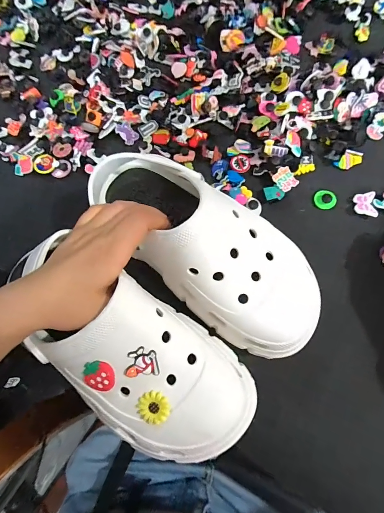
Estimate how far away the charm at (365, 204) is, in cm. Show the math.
Edges: (371, 191), (371, 217)
True span ≈ 3.0 cm
Span in pixels = 217 - 191 = 26 px
Focal length ≈ 300 px
Distance = focal length × true span / span in pixels = 300 × 3.0 / 26 = 34.6 cm
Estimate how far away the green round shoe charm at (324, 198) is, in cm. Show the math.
Edges: (312, 199), (337, 199)
True span ≈ 2.9 cm
Span in pixels = 337 - 312 = 25 px
Distance = focal length × true span / span in pixels = 300 × 2.9 / 25 = 34.8 cm
